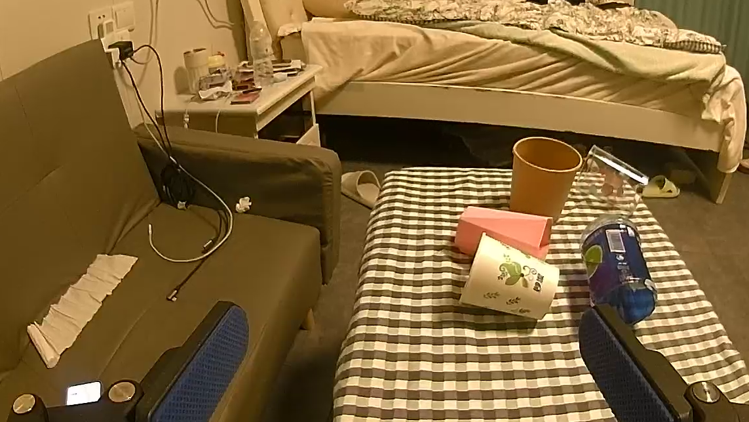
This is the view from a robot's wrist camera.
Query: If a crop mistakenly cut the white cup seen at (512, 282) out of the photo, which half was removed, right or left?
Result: right
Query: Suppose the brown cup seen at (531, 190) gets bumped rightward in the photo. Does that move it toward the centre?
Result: no
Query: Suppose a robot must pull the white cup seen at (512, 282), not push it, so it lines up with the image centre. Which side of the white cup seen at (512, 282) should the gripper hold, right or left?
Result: left
